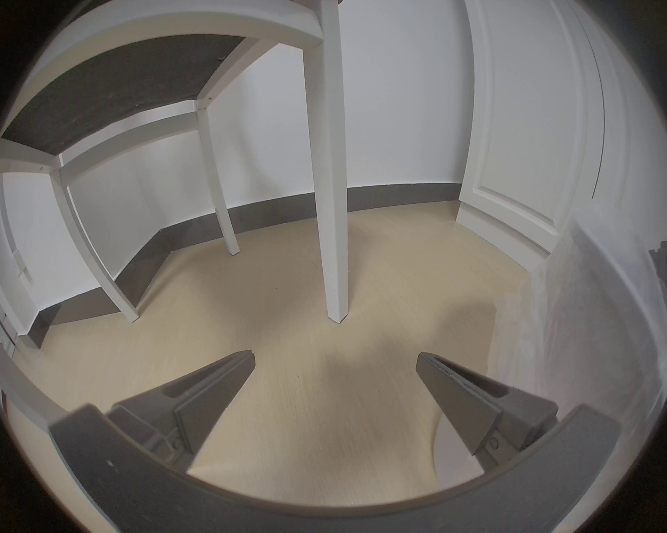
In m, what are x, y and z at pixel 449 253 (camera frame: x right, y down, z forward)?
(0.315, -0.037, 0.434)

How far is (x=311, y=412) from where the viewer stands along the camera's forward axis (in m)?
0.184

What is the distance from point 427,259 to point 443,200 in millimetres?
563

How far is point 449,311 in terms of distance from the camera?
29.2 cm

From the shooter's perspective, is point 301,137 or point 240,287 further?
point 301,137

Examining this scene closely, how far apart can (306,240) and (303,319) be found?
0.879ft

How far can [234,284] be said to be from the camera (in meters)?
0.378

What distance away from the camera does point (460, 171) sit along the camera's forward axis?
706 millimetres

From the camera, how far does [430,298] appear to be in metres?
0.320

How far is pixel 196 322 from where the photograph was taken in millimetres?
292

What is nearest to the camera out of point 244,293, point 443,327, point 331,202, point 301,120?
point 331,202

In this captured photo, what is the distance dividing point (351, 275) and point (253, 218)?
40.2 cm

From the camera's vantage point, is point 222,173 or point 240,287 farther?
point 222,173

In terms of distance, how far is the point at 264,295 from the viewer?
0.348m

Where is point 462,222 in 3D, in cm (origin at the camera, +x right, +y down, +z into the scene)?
(47.7, -16.3, 56.5)

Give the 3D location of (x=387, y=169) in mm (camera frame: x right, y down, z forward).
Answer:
(207, -369, 614)

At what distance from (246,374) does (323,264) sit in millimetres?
164

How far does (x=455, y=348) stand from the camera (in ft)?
0.767

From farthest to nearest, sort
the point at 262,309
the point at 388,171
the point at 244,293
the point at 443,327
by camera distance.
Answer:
1. the point at 388,171
2. the point at 244,293
3. the point at 262,309
4. the point at 443,327

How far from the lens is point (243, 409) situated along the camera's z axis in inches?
7.15

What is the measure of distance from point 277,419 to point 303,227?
52.1 cm

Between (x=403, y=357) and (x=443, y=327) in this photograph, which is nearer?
(x=403, y=357)

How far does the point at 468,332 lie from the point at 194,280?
61.2 cm
